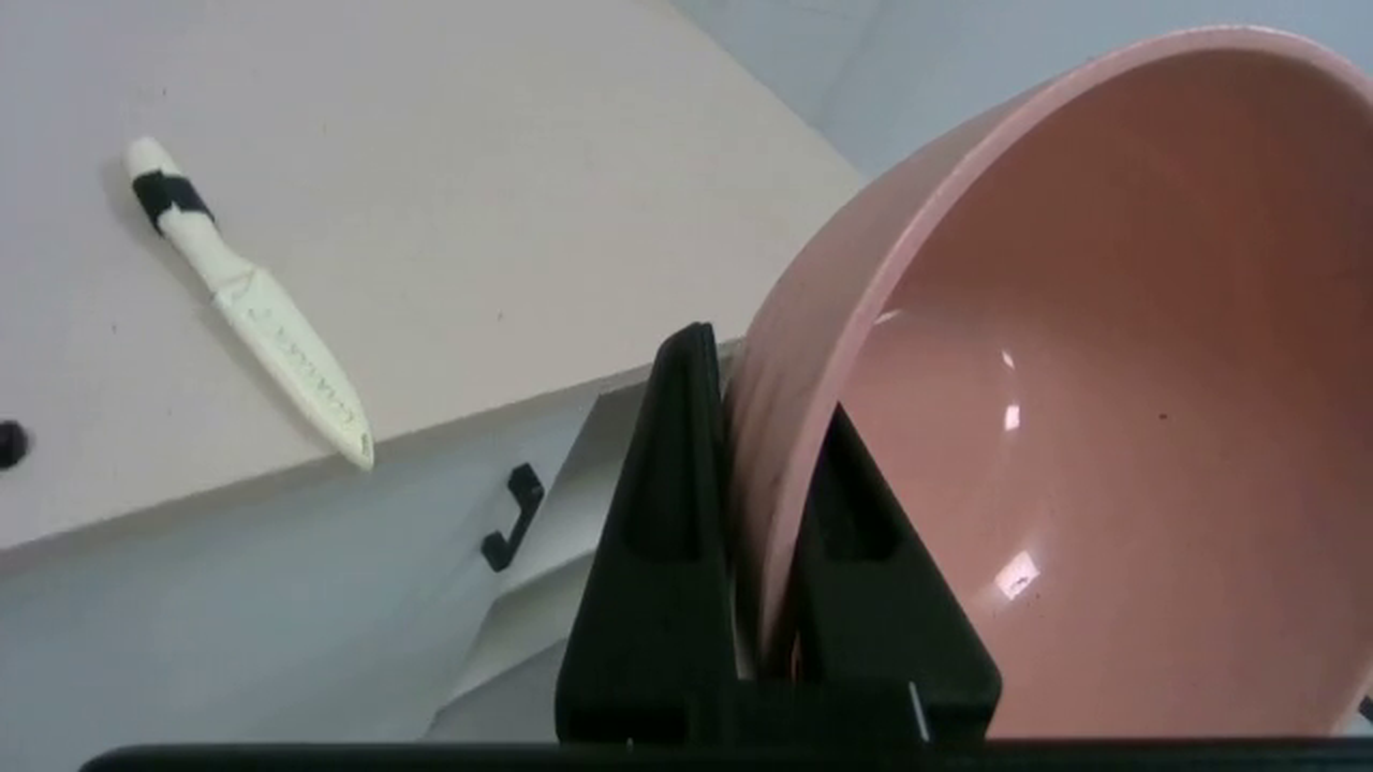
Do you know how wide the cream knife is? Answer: 2.8 centimetres
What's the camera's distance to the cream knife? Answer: 30.4 centimetres
